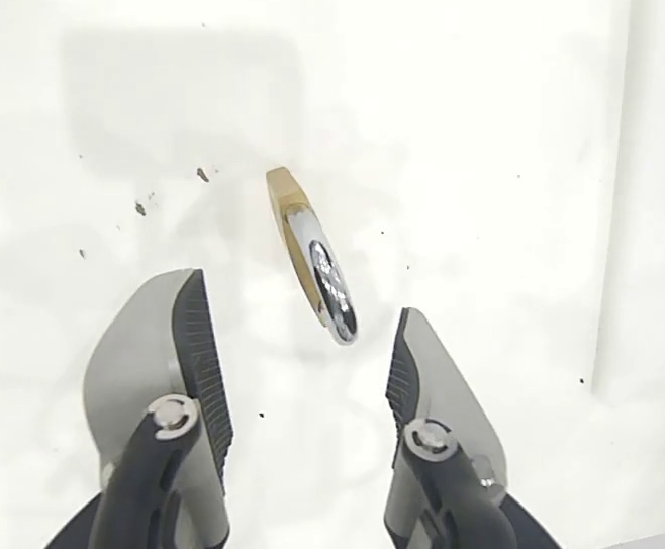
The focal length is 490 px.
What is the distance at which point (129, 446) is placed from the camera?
0.09 m

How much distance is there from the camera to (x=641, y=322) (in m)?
0.23

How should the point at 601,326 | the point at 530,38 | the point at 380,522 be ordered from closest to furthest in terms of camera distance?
the point at 530,38
the point at 601,326
the point at 380,522

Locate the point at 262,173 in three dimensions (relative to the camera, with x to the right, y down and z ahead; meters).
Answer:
(-0.024, -0.034, 0.166)

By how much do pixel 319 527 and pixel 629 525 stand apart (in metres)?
0.21

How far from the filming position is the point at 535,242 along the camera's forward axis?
0.20m

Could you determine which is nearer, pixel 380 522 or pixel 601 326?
pixel 601 326

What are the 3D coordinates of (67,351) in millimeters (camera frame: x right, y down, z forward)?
(-100, 29, 176)

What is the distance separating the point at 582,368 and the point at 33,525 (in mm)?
271

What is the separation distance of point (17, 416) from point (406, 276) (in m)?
0.17

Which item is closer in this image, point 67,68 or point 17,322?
point 67,68

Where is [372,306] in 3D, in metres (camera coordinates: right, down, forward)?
(0.016, 0.013, 0.195)

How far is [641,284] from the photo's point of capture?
21.6 cm

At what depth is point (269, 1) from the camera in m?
0.15

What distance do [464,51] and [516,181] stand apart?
0.166 feet

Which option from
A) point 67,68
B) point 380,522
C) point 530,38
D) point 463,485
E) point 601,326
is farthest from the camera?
point 380,522

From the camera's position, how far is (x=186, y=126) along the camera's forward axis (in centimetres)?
15.6

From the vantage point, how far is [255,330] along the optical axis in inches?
7.43

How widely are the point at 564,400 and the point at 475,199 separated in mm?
122

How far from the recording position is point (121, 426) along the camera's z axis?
9.6cm

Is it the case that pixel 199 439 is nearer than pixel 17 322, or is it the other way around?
pixel 199 439

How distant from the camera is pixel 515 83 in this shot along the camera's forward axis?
17.2 cm

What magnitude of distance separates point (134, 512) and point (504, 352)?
7.18 inches
